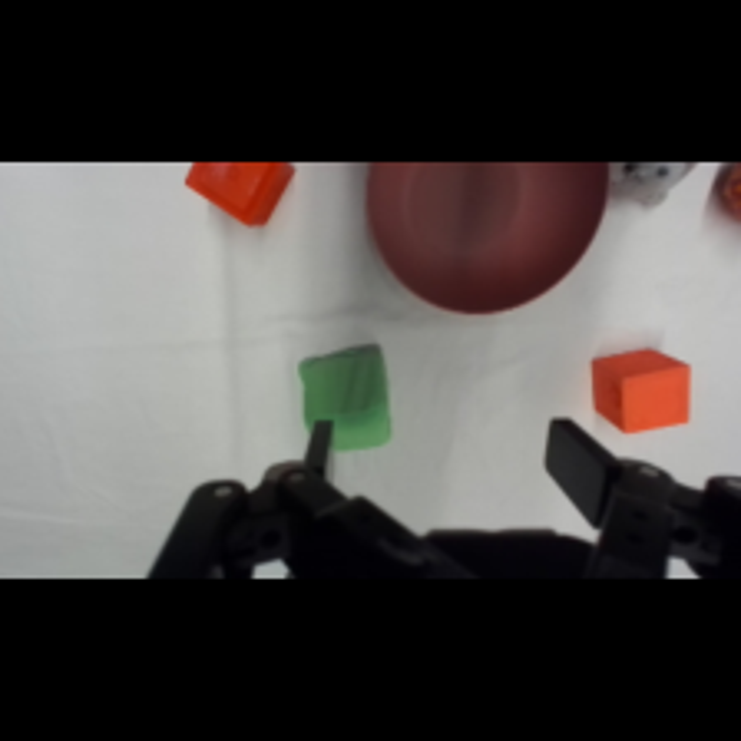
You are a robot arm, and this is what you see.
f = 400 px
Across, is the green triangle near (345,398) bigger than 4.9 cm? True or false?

True

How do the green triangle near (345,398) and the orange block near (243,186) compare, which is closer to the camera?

The orange block

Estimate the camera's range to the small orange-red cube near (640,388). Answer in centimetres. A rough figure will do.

34 cm

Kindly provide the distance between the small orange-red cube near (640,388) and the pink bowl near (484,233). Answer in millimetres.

189 mm

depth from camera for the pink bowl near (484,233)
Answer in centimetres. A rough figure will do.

35 cm

